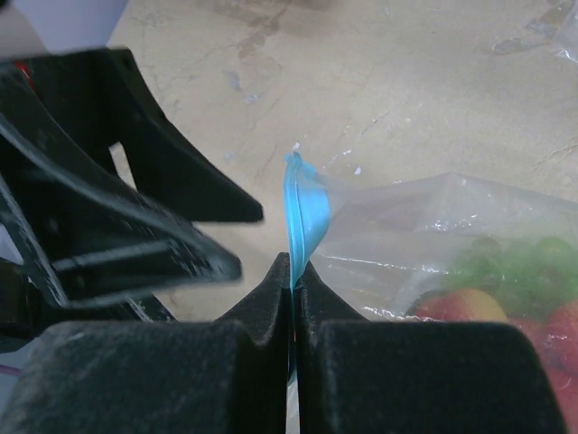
Query: When you look at this picture and think about how far things are from the camera, which would you say is nearer, the point at column 37, row 129 or the point at column 359, row 383? Use a full sentence.
Result: In the comparison between the point at column 37, row 129 and the point at column 359, row 383, the closer to the camera is the point at column 359, row 383.
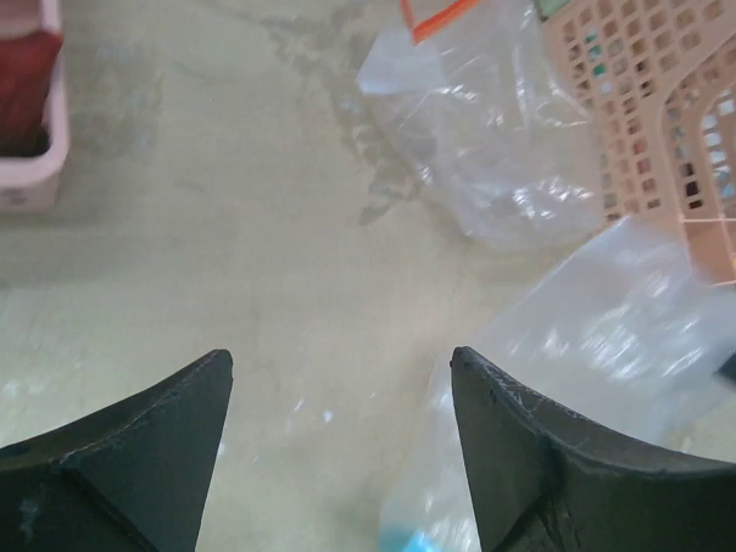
Query: When you look at this picture and think about how far things are from the camera, which would you say is nearer, the point at column 578, row 7 or the point at column 205, row 451? Use a full sentence.
Result: In the comparison between the point at column 578, row 7 and the point at column 205, row 451, the closer to the camera is the point at column 205, row 451.
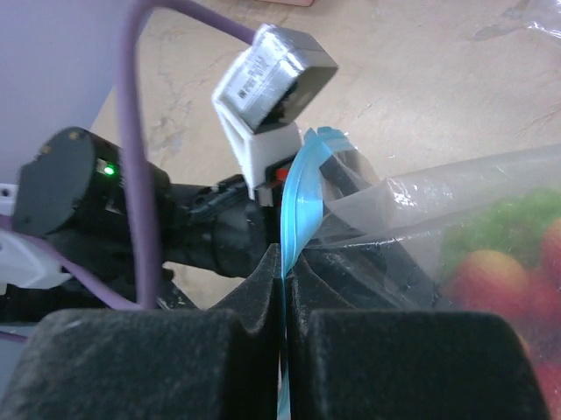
Query: When you look at this picture and think about how far things are from the camera, which would you say is nearer, the point at column 26, row 132 or the point at column 420, row 148? Use a full sentence.
Result: In the comparison between the point at column 26, row 132 and the point at column 420, row 148, the closer to the camera is the point at column 420, row 148.
